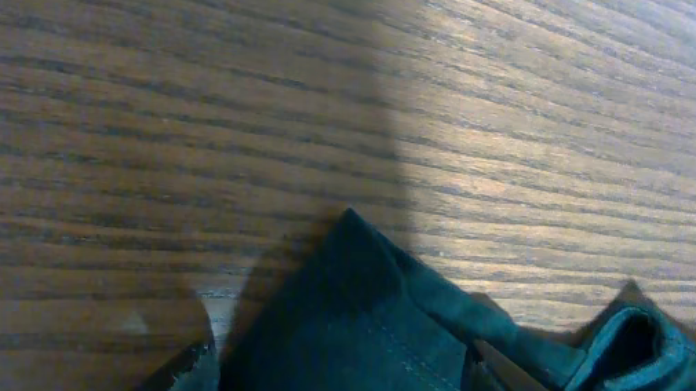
> If the hand keeps moving straight where it points, how far until the fingertips are level with the garment near (342, 380)?
1.1 cm.
> how do i move the hand so it points straight at the garment near (342, 380), left/right and up/down
Right by 0.4 cm, down by 1.7 cm.
